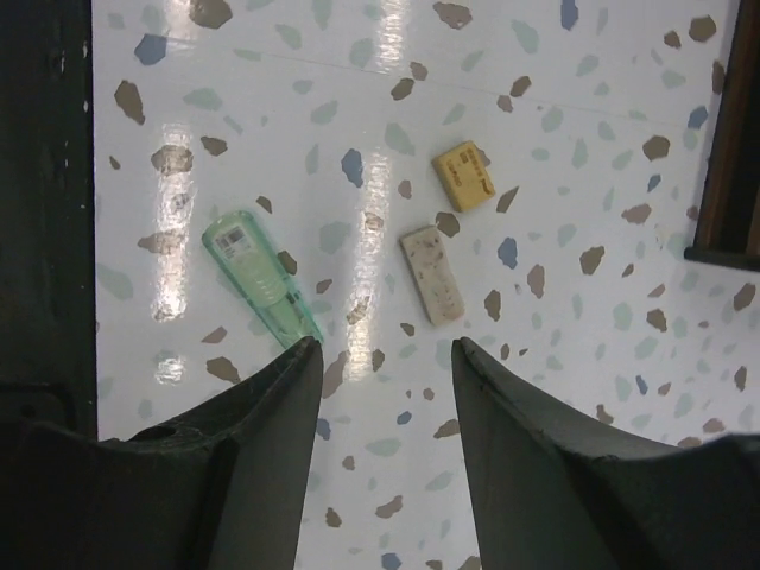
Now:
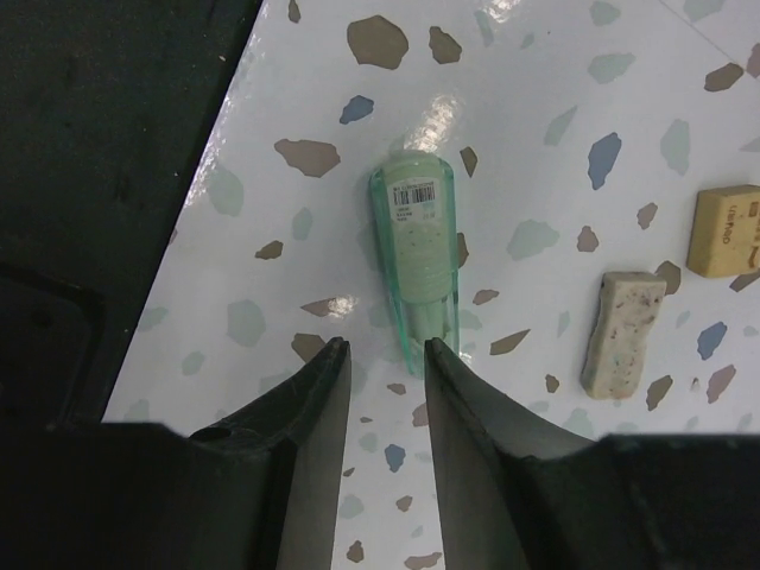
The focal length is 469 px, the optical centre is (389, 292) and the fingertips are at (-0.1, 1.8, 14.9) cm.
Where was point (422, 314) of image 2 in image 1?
[276, 313]
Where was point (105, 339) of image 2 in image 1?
[78, 413]
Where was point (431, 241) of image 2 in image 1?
[257, 263]
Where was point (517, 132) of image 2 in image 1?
[286, 174]
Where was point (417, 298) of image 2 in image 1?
[267, 303]
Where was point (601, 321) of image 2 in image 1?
[412, 270]
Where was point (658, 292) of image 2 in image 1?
[434, 235]
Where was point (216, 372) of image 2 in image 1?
[164, 408]
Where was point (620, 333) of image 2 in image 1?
[425, 272]
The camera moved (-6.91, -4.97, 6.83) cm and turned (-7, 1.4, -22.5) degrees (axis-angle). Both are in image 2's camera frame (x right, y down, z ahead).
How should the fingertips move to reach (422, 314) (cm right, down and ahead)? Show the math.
In image 1: (276, 313)
Lens distortion: small
With the camera's turn undone = (276, 313) rotated by (7, -1.4, 22.5) degrees = (275, 209)
Disparity in x = 275 - 422 = -147 px
Pixels from centre = 275 - 389 = -114 px
Depth = (focal length · move right - pixels from centre · move ahead) / disparity = (469 · (-6.91) - (-114) · 6.83) / (-147) = (-3240.79 - (-778.62)) / (-147) = -2462.17 / (-147) = 16.7 cm
Right of the camera = (x - centre x) · depth / focal length = (422 - 389) · 16.7 / 469 = 1.2 cm
Down from the camera = (y - centre y) · depth / focal length = (314 - 292) · 16.7 / 469 = 0.8 cm
Offset = (right, down, depth) - fingertips = (1.2, 0.8, 16.7) - (-0.1, 1.8, 14.9) = (1.3, -1.0, 1.8) cm
Would closing now pinch that exact spot? no
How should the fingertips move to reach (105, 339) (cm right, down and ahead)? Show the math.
In image 1: (78, 413)
Lens distortion: small
With the camera's turn undone = (78, 413) rotated by (7, -1.4, 22.5) degrees = (52, 226)
Disparity in y = 226 - 339 = -113 px
Pixels from centre = 226 - 292 = -66 px
Depth = (focal length · move down - pixels from centre · move ahead) / disparity = (469 · (-4.97) - (-66) · 6.83) / (-113) = (-2330.93 - (-450.78)) / (-113) = -1880.15 / (-113) = 16.6 cm
Right of the camera ≈ -10.2 cm
Down from the camera ≈ 1.7 cm
Offset = (right, down, depth) - fingertips = (-10.2, 1.7, 16.6) - (-0.1, 1.8, 14.9) = (-10.1, -0.1, 1.7) cm
Would closing now pinch that exact spot? no
